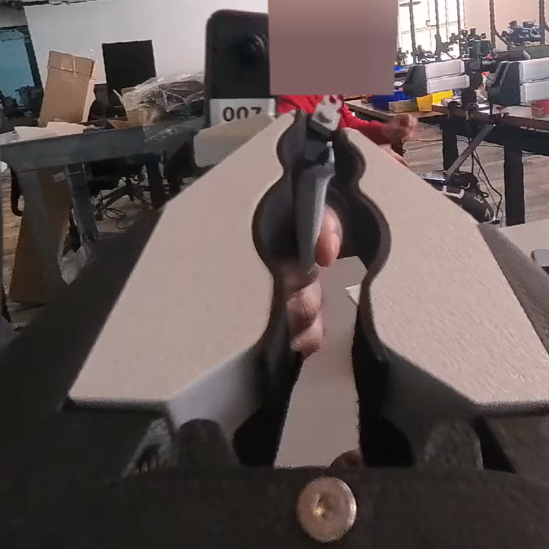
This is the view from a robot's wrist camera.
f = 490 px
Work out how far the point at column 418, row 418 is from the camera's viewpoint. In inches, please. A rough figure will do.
3 inches
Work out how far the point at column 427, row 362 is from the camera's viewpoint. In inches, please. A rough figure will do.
3 inches
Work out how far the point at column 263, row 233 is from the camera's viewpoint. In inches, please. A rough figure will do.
4 inches
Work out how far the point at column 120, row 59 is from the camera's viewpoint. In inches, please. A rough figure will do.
159 inches
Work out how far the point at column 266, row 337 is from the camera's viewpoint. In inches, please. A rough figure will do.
3 inches
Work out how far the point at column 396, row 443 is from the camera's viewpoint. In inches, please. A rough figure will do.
16 inches
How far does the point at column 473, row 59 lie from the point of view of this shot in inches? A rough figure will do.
70 inches
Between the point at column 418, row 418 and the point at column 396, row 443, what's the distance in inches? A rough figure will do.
14 inches
